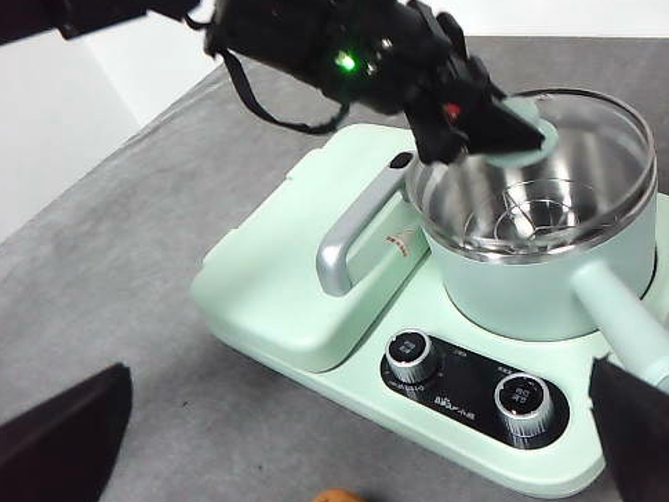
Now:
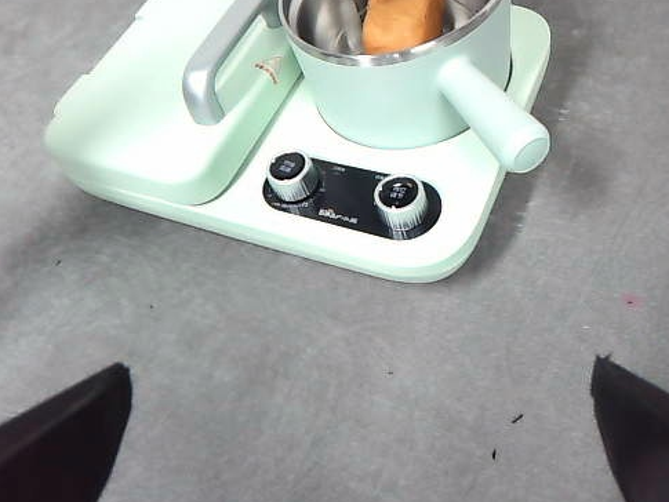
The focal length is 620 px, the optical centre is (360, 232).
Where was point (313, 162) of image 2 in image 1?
[434, 342]
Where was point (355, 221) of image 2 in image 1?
[472, 417]
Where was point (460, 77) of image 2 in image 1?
[596, 284]
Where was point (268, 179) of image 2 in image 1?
[386, 357]
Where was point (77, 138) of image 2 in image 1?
[219, 293]
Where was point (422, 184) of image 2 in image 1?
[548, 388]
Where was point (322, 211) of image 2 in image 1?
[438, 399]
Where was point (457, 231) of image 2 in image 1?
[585, 448]
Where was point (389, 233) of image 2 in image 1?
[509, 438]
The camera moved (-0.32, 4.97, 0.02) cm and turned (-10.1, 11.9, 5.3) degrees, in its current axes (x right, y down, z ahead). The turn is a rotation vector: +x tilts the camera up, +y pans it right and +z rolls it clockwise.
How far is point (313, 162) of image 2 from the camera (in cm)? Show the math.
Match in image 1: (434, 342)
Lens distortion: small
Corrected for the turn = (434, 342) rotated by (10.1, -11.9, -5.3) degrees = (309, 230)
Disparity in y = 230 - 162 = 68 px
Pixels from centre = 230 - 232 = -2 px
Depth = (focal length · move down - pixels from centre · move ahead) / disparity = (620 · 4.97 - (-2) · 0.02) / 68 = (3081.4 - (-0.04)) / 68 = 3081.44 / 68 = 45.3 cm
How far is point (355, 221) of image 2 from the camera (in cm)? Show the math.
Match in image 1: (472, 417)
Lens distortion: small
Corrected for the turn = (472, 417) rotated by (10.1, -11.9, -5.3) degrees = (351, 296)
Disparity in y = 296 - 221 = 75 px
Pixels from centre = 296 - 232 = 64 px
Depth = (focal length · move down - pixels from centre · move ahead) / disparity = (620 · 4.97 - 64 · 0.02) / 75 = (3081.4 - 1.28) / 75 = 3080.12 / 75 = 41.1 cm
